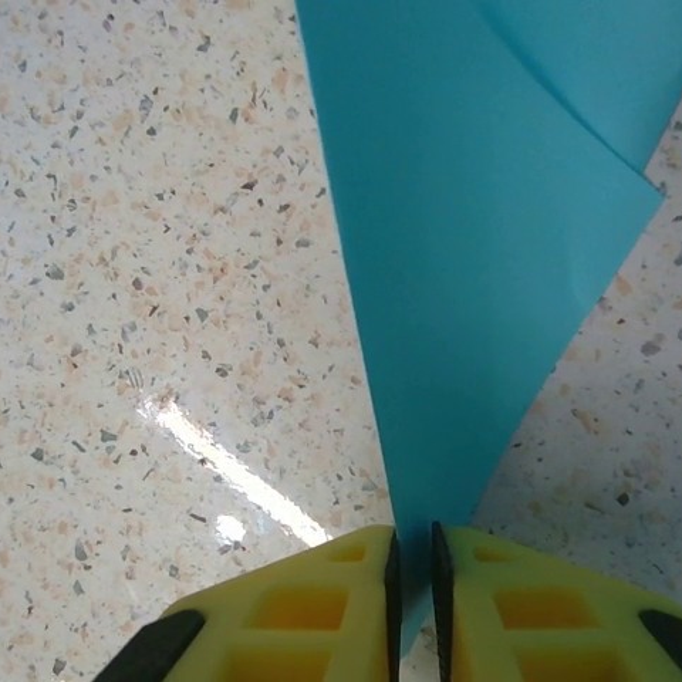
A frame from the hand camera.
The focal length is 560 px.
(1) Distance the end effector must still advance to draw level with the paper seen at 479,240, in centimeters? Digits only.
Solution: 3.5
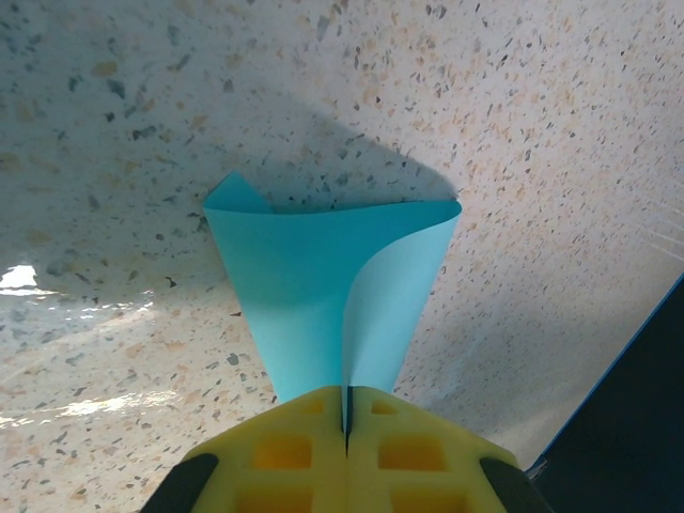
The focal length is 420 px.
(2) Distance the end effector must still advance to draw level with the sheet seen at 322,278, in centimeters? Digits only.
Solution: 3.1
